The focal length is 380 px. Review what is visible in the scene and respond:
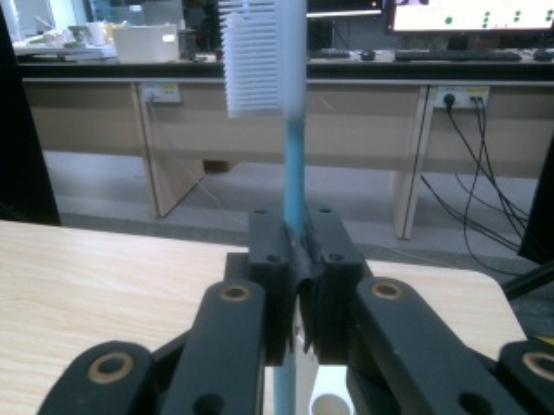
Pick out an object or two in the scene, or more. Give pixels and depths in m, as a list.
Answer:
- toothbrush (262,54): 0.089 m

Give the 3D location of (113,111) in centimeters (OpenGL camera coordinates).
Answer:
(-68.9, 40.5, -154.2)

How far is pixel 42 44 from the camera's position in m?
1.649

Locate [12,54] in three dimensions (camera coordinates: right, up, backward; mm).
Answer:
(-822, 478, -1117)

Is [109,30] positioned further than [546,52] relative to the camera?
Yes

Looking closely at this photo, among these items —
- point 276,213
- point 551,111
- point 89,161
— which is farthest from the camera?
point 89,161

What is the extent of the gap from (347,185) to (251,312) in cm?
204.3

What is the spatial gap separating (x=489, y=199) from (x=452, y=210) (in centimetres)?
19.8

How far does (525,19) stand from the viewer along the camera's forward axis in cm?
129.1

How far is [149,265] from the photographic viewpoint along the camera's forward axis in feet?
1.531

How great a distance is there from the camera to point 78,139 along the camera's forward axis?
1.633 metres

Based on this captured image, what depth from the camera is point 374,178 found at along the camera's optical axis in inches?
84.13

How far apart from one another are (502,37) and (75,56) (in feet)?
5.360

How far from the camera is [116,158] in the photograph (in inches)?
99.37

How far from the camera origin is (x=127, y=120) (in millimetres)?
1548

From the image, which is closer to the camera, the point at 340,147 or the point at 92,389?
the point at 92,389

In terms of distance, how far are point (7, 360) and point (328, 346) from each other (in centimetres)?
38.4

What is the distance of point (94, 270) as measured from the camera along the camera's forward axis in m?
0.456
